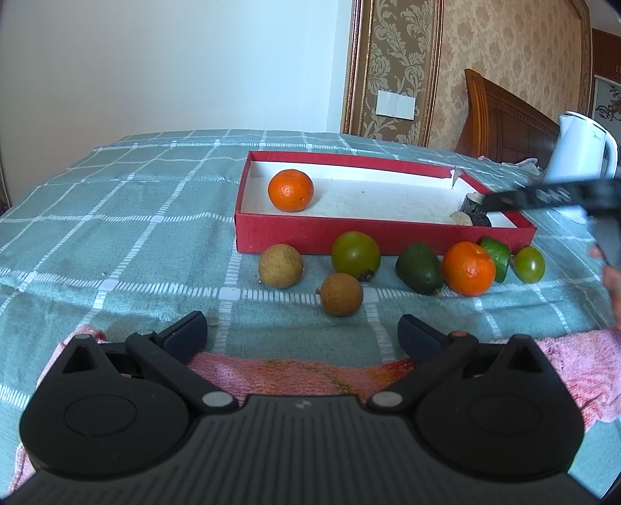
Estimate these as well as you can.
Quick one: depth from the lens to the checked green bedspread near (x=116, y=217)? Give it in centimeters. 25.2 cm
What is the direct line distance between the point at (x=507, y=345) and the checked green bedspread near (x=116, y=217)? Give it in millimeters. 321 mm
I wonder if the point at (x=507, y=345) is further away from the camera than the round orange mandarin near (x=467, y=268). no
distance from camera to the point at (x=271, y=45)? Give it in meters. 0.750 m
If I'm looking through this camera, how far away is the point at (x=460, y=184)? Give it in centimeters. 39.1 cm
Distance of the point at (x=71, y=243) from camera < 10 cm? no
